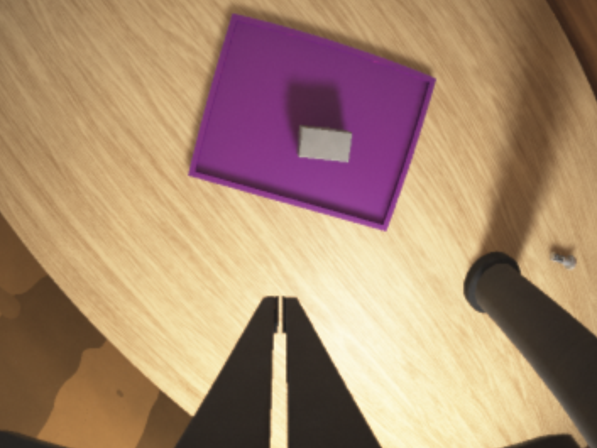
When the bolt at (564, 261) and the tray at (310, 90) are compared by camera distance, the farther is the bolt.
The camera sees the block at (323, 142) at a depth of 39 cm.
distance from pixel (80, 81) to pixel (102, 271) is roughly 25 cm
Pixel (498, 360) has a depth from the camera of 55 cm.
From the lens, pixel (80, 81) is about 39 cm away.
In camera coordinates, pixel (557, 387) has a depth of 28 cm.
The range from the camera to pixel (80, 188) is 43 cm.
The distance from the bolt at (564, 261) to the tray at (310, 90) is 45 cm.
